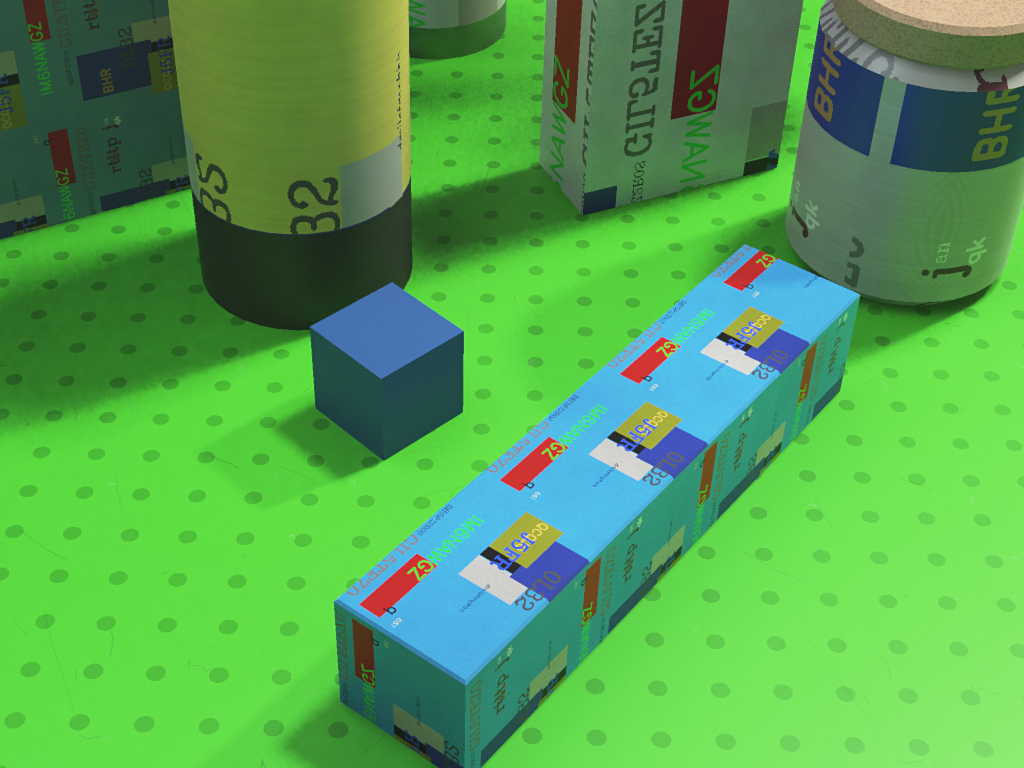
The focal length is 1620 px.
> What's the range from the camera to the spot at 281,154?
A) 51.3 cm
B) 24.3 cm
A
> What's the range from the camera to the box @ 588,511?
A) 85.0 cm
B) 165.0 cm
C) 43.8 cm
C
> What's the range from the camera to the cube @ 388,370?
A) 49.2 cm
B) 98.5 cm
C) 24.6 cm
D) 197.1 cm
A
> What's the range from the camera to the spot at 399,141?
A) 105.6 cm
B) 207.5 cm
C) 407.8 cm
D) 53.7 cm
D
> What's the range from the camera to the spot at 843,372?
A) 53.6 cm
B) 104.5 cm
C) 27.5 cm
A
> What's the range from the camera to the spot at 390,246?
A) 55.8 cm
B) 108.6 cm
A
